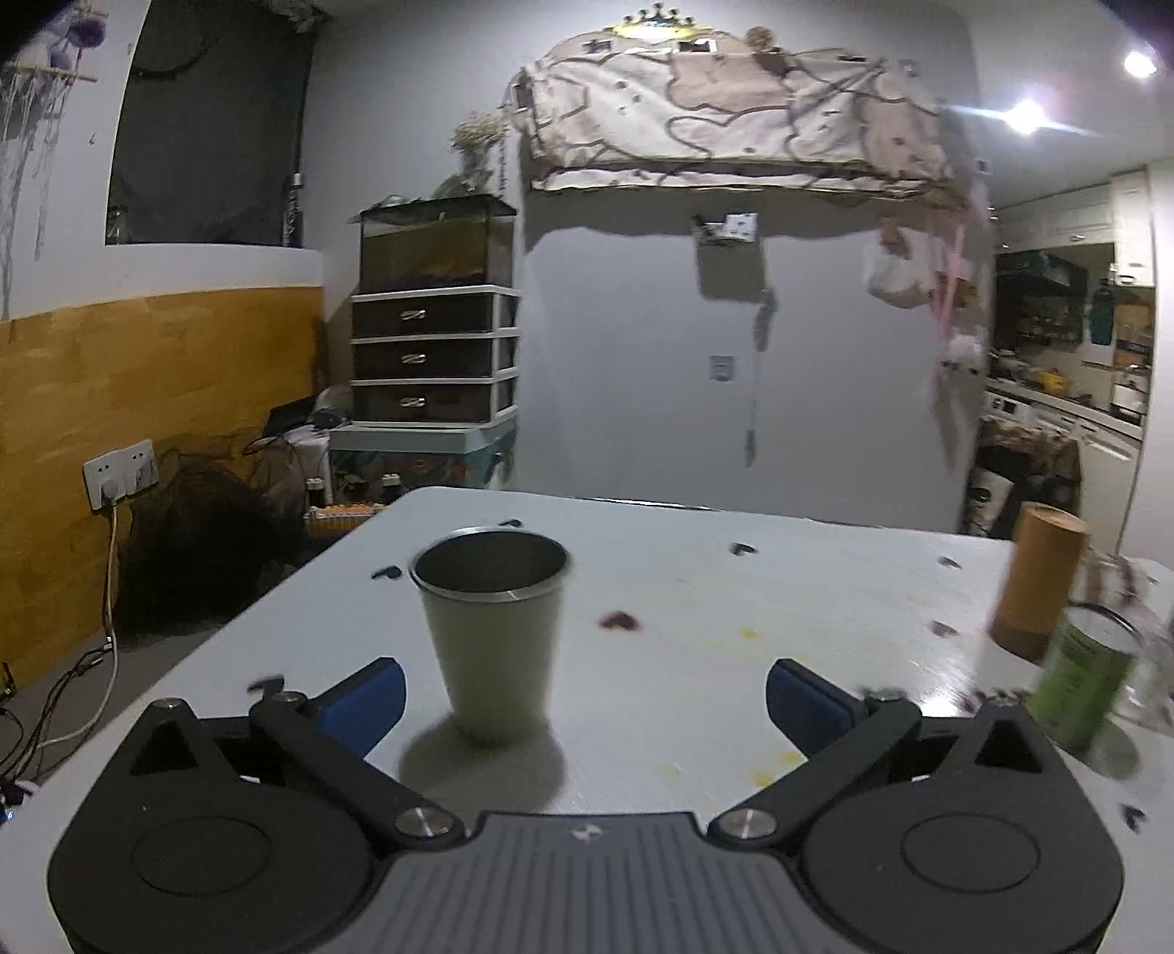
- Report the vector from the camera to the beige metal cup as three numbers in inches, with axes x right, y up, z backward.
= [-1.8, -1.7, -9.7]
